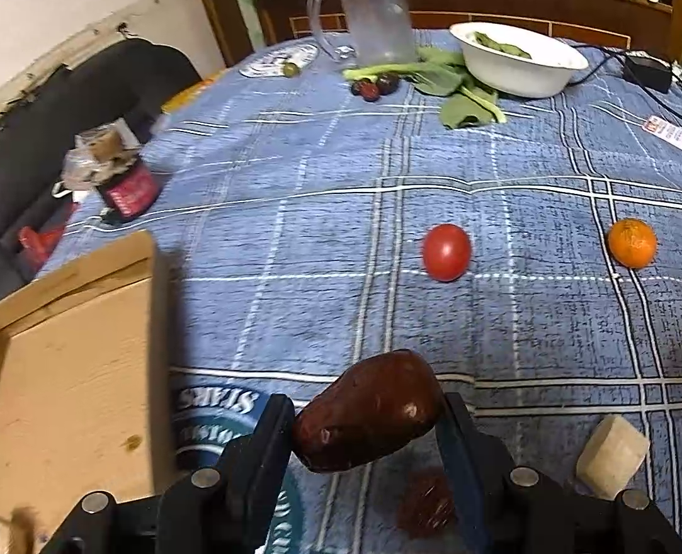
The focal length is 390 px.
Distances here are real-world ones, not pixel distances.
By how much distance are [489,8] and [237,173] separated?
788mm

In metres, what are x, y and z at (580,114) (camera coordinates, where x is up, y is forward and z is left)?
(0.167, 0.309, -0.233)

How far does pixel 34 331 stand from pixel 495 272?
0.366 m

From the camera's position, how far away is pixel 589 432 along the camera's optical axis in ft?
0.467

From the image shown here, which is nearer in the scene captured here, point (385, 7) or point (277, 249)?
point (277, 249)

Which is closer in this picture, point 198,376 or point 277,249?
point 198,376

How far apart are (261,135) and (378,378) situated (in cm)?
34.3

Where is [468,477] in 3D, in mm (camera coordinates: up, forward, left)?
(-46, 77, -29)

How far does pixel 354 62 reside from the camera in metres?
0.483

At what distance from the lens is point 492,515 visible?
64 mm

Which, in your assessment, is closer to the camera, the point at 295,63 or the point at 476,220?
the point at 476,220

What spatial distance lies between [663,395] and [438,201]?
0.189 metres

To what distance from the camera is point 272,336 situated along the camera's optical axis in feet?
0.714

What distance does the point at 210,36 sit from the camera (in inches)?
53.78

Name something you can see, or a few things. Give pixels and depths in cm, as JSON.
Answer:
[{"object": "tan block", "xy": [611, 456], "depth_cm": 11.2}, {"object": "red tomato", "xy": [446, 251], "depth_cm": 20.7}, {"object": "dark brown fruit", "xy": [368, 420], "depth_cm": 9.7}, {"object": "cardboard box", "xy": [62, 388], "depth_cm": 21.5}, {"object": "orange", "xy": [630, 242], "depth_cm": 18.4}, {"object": "table", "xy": [509, 155], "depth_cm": 28.5}]

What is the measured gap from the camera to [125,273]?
0.871 ft

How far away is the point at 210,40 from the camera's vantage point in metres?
1.375

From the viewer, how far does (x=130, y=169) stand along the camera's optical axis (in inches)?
12.59
